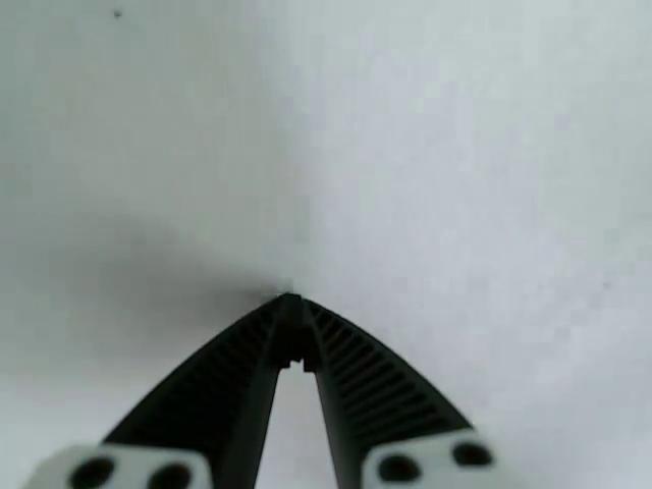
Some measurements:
What is the Euclidean distance between the spot at <120, 122> and the spot at <464, 217>? Report lengths in cm. Round it. Say it as you would aloud. Answer: Ten centimetres.
How far apart are the spot at <490, 372> and the spot at <439, 291> in real space, point to point? Report lengths in cm. Round it. Say it as you would aloud. Answer: Four centimetres.
How much greater is the camera distance to the spot at <490, 372> than to the spot at <464, 217>? Report lengths in cm. Round it. Say it as you would aloud. Answer: Three centimetres.
What distance separates the spot at <307, 243> from the spot at <360, 372>? Report lengths in cm. Round it. Say it as you would aloud. Answer: Five centimetres.
